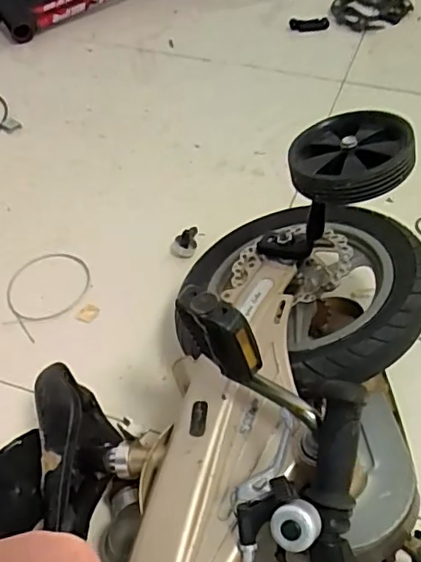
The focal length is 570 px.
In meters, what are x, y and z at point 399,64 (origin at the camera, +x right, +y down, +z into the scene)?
(0.372, -0.422, 1.164)

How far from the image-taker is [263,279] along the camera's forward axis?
60.5 centimetres

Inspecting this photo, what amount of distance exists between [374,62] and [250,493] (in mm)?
991

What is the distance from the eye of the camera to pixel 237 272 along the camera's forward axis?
0.66 m

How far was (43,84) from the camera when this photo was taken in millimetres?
1166

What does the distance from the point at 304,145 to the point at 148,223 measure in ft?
1.32

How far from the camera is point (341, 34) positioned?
48.83 inches

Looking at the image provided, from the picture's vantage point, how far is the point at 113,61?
1207mm

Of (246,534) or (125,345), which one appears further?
(125,345)

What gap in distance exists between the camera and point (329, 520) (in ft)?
1.37

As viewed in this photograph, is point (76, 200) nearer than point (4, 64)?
Yes

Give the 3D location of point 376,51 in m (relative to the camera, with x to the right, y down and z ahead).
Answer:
(0.336, -0.460, 1.199)

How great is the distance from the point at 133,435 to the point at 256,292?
19.1 centimetres

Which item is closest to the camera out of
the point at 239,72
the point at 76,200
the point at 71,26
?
the point at 76,200

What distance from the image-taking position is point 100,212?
0.92 meters

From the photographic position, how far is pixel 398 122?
20.39 inches

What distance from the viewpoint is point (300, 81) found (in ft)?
3.58

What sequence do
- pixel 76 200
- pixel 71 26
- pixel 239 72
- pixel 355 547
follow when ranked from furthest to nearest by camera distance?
pixel 71 26
pixel 239 72
pixel 76 200
pixel 355 547

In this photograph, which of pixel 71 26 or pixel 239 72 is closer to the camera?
pixel 239 72

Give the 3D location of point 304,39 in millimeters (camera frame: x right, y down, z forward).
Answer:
(198, -505, 1258)

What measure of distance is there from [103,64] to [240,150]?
41.4cm

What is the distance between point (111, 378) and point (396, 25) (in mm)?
1015

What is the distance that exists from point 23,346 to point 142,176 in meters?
0.36
